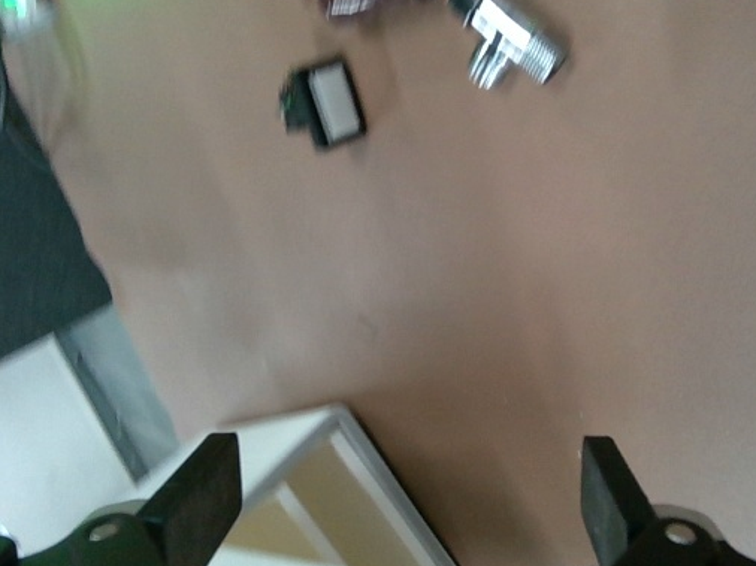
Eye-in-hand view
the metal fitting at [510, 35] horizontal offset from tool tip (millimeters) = right: 38
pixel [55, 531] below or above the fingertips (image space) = below
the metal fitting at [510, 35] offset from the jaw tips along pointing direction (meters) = 0.11
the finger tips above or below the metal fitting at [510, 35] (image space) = below
